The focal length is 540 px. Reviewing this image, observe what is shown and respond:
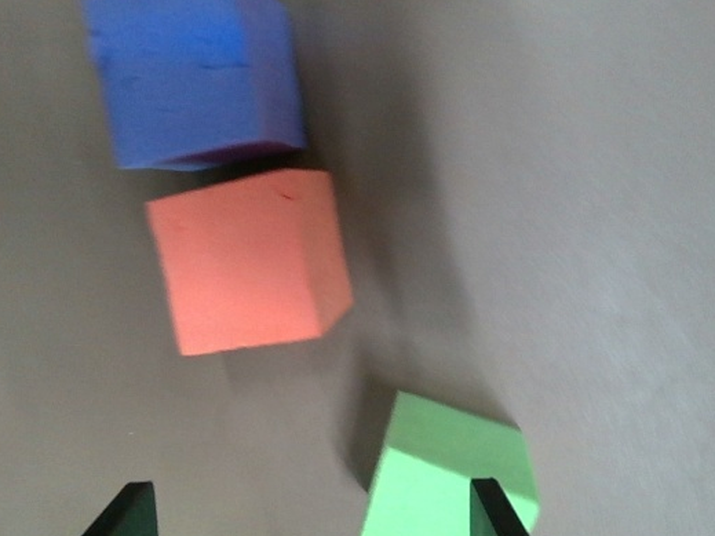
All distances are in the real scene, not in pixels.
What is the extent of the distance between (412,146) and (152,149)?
0.108 metres

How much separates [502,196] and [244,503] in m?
0.205

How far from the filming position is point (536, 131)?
0.226 m

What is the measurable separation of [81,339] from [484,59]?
0.246 m

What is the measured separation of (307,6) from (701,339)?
0.221 metres

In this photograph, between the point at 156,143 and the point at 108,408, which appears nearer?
the point at 156,143

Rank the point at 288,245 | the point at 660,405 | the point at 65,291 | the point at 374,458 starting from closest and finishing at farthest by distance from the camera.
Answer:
the point at 288,245
the point at 660,405
the point at 374,458
the point at 65,291

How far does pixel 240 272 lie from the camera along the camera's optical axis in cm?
19.7

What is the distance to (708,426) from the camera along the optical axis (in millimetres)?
228

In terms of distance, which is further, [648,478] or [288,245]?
[648,478]

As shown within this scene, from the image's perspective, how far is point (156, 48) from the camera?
7.54 inches

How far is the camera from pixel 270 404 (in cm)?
26.8

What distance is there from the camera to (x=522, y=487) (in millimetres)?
196

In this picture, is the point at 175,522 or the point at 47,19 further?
the point at 175,522

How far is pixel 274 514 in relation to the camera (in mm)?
277

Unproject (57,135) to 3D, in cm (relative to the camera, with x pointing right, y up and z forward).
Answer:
(-15.3, 6.7, 27.0)

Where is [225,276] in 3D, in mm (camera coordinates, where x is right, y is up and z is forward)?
(-50, -3, 199)

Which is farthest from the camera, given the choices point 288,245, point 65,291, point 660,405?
point 65,291

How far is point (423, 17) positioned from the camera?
0.228 metres

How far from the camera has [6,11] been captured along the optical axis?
10.46 inches

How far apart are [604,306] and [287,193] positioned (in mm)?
143

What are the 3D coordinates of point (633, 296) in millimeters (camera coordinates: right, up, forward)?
(117, -12, 227)

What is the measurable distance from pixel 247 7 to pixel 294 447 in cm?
20.0
